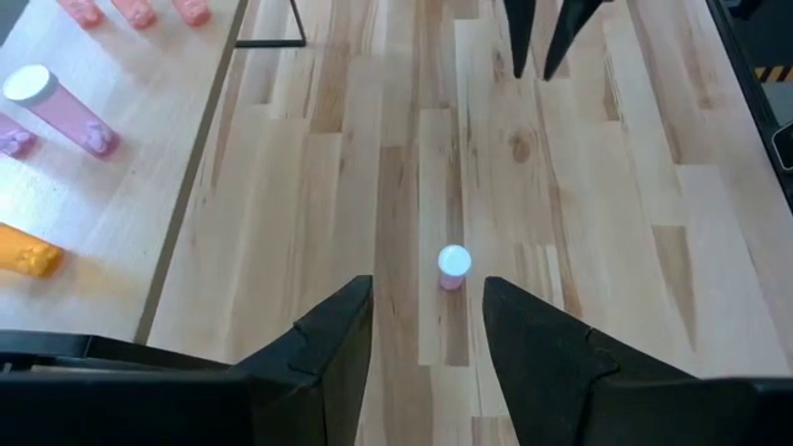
Would the pink bottle seen at 42,98 mostly fit inside a crop of the image's right half? -> no
Sweeping your gaze from the left side of the picture, which of the pink bottle seen at 42,98 or the white cap seen at 455,258 would you notice later? -> the white cap
If this photo were flipped upside down, would the white cap seen at 455,258 appear below the pink bottle seen at 42,98? -> no
